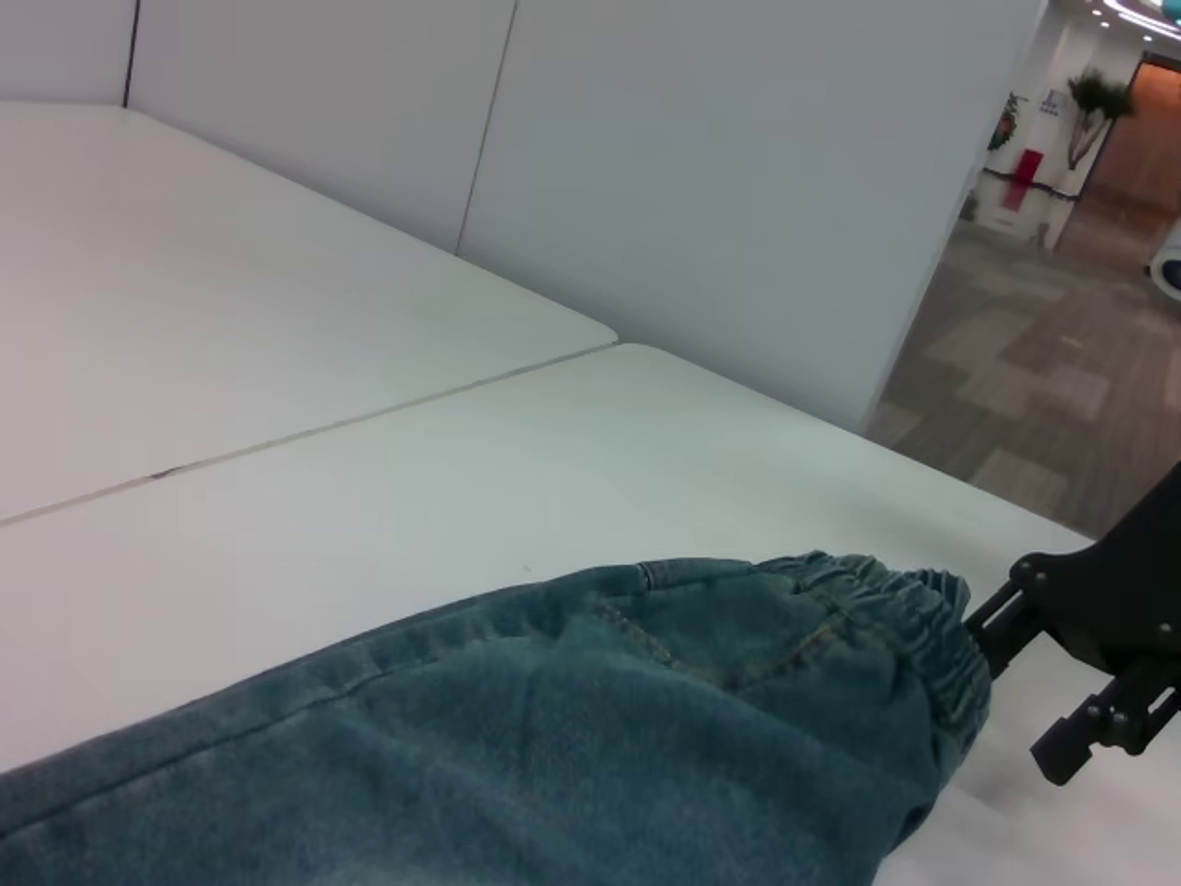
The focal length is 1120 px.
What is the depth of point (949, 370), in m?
3.689
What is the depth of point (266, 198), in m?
0.965
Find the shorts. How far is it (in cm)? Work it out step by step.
Pixel: (552, 737)
Edge pixels: (152, 718), (984, 718)
Span in the image = 984 - 152 = 832 px
Real span: about 30.1 cm
Depth = focal length * real span / span in the image = 1120 * 30.1 / 832 = 40.5 cm
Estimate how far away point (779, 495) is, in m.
0.682
